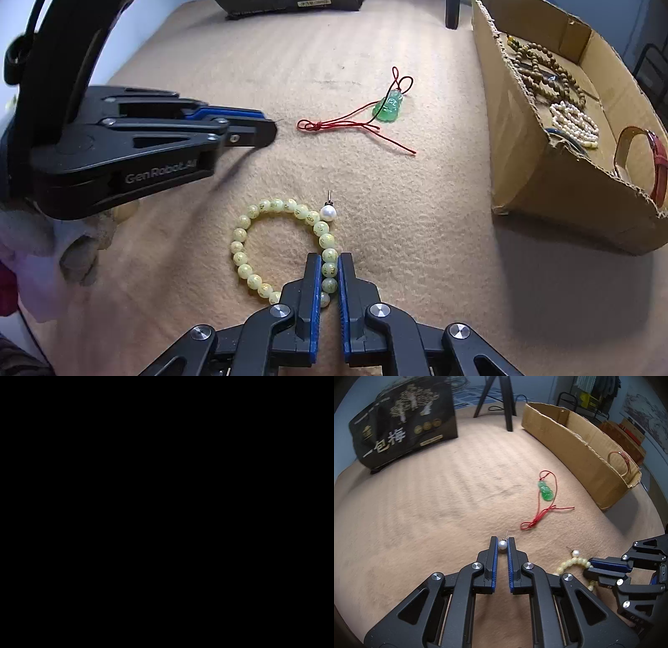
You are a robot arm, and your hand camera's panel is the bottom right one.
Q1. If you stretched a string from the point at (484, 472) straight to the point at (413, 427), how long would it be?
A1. ~17.2 cm

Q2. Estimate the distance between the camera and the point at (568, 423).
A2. ~27.6 cm

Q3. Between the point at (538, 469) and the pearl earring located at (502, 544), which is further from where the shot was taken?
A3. the point at (538, 469)

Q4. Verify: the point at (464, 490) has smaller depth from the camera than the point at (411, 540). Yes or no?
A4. no

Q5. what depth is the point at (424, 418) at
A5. ~16.0 cm

